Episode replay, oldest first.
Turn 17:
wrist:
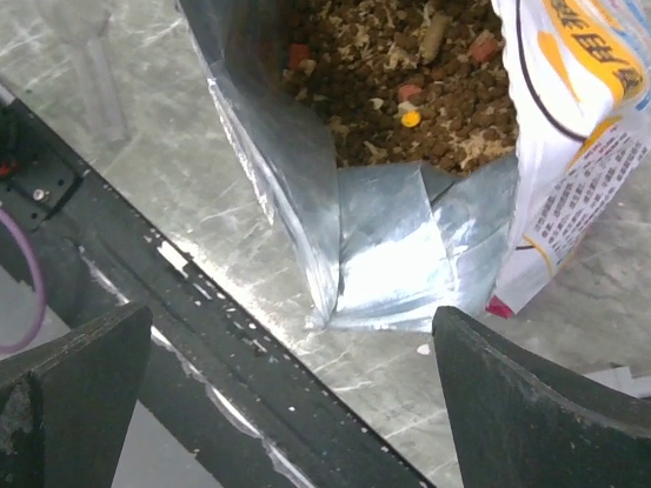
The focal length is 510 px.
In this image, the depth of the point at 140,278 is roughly 44.6 cm.
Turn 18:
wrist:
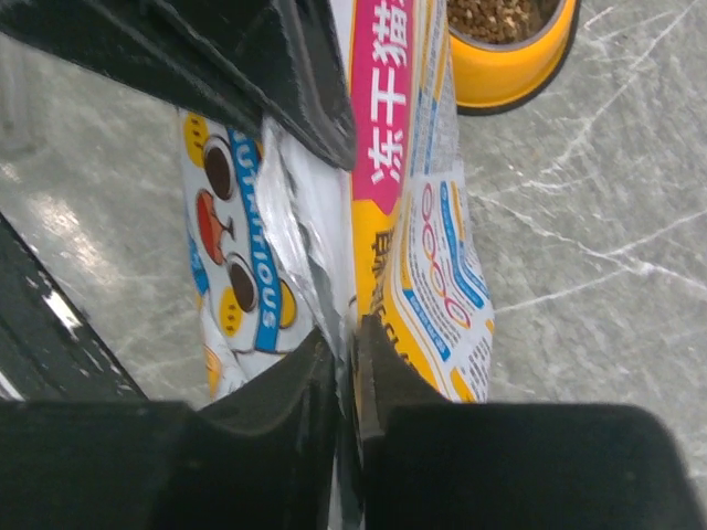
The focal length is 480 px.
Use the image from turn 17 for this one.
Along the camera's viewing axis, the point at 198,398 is 42.1 cm out.
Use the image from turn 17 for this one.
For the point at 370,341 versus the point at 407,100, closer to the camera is the point at 407,100.
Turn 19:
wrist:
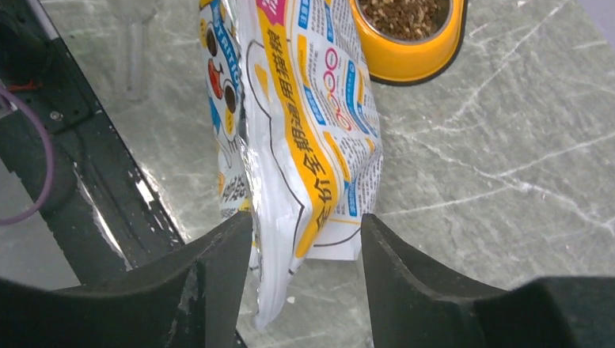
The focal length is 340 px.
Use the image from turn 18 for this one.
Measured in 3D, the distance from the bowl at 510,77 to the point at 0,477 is 43.5 cm.
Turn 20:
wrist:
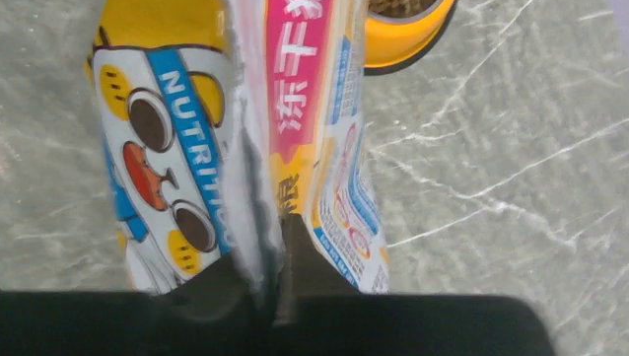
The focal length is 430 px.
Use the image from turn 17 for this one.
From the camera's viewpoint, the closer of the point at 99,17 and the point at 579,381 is the point at 579,381.
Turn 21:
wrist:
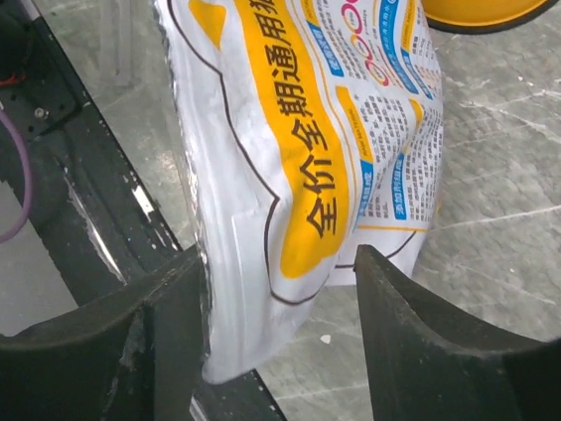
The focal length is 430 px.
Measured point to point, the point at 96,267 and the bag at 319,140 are 35.7 cm apart.
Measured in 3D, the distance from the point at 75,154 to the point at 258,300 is 38.7 cm.
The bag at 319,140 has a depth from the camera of 15.8 cm.
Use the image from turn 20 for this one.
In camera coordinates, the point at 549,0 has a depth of 49.9 cm.
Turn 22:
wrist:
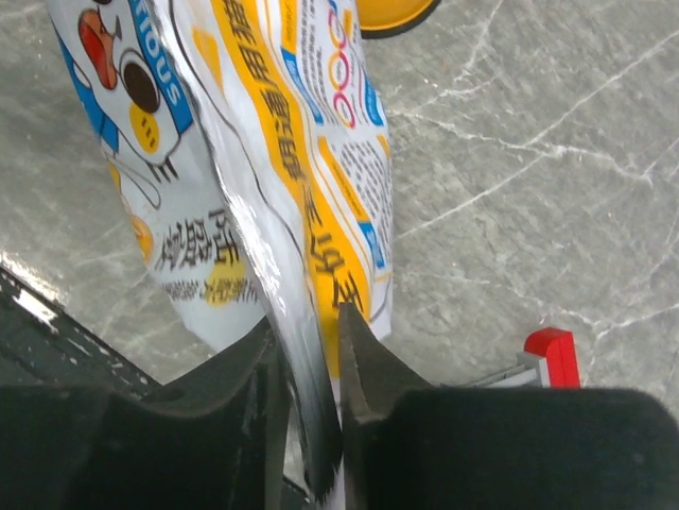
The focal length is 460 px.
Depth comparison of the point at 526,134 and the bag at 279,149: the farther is the point at 526,134.
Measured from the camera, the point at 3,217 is 32.6 cm away.
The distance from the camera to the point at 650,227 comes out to 55.8 cm.
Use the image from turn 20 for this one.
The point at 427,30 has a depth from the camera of 39.3 cm.
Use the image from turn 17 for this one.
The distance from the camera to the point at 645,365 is 36.9 cm.
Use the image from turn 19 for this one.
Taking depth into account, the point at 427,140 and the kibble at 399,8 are 18.6 cm apart.
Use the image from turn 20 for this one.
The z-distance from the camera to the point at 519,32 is 48.7 cm.
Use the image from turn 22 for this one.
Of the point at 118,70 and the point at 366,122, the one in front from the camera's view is the point at 118,70.
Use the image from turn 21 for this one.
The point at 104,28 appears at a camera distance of 45.7 cm.
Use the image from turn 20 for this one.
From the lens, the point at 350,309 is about 3.4 cm away.
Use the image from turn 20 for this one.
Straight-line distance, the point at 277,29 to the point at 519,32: 46.1 cm.
